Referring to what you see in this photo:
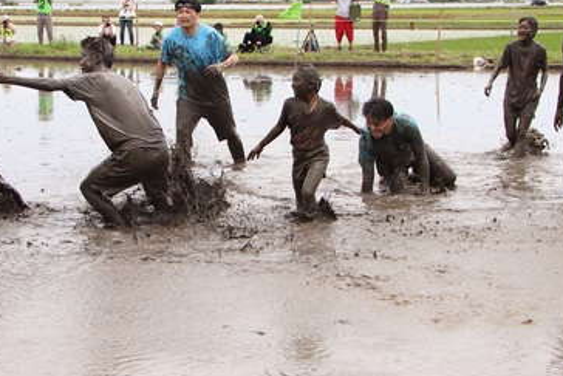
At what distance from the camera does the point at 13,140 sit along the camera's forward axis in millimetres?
13255

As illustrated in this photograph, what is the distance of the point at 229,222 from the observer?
8705 mm

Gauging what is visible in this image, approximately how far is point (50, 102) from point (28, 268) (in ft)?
34.9

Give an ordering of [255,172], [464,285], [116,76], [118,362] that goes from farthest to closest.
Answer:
1. [255,172]
2. [116,76]
3. [464,285]
4. [118,362]

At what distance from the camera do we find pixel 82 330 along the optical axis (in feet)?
19.7

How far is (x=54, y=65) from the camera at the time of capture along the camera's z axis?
79.2ft

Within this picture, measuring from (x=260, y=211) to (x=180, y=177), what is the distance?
770mm

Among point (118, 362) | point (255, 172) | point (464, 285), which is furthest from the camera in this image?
point (255, 172)

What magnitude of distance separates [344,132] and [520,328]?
26.6 ft

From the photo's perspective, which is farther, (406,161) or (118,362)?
(406,161)

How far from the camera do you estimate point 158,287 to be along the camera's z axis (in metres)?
6.91

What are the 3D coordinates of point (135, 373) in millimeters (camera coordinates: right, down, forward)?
(-693, 881, 5331)

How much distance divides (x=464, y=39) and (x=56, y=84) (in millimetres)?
27457

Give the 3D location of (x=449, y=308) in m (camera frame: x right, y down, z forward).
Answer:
(0.95, 0.68, 6.44)

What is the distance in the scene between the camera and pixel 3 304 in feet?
21.4

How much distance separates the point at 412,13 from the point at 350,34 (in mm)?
43579

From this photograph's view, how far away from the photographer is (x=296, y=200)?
9.40m

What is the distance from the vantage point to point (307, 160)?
8.84 m

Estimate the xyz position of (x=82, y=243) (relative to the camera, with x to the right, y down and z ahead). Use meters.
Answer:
(-1.42, 0.40, 8.03)

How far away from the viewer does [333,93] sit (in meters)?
18.7

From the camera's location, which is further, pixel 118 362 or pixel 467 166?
pixel 467 166

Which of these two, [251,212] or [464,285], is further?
[251,212]

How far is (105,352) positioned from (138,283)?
1343 millimetres
